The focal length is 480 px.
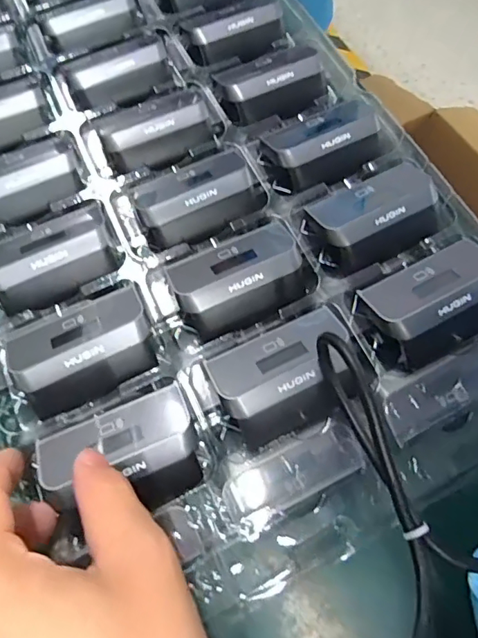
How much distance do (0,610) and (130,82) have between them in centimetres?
29.5

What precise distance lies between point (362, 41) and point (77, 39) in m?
1.228

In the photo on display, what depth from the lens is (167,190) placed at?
0.288 m

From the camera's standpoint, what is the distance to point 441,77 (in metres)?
1.248

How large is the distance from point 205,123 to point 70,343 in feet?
0.537

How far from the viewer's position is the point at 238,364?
10.24 inches

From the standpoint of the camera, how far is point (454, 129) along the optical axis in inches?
37.26

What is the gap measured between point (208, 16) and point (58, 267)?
0.745ft

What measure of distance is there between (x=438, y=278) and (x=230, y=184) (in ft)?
0.422

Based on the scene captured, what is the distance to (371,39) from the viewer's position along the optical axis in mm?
1271

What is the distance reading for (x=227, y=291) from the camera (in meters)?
0.263

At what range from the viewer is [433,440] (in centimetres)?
28.3

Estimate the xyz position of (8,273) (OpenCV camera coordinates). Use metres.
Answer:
(-0.128, -0.029, 0.255)

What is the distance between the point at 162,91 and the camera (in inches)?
12.04

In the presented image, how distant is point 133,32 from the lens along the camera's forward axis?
1.072 ft

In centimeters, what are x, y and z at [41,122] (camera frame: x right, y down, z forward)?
(-13.5, -13.7, 29.6)

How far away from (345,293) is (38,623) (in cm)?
21.2

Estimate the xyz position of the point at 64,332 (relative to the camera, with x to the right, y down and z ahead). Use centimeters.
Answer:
(-9.4, 0.2, 25.4)
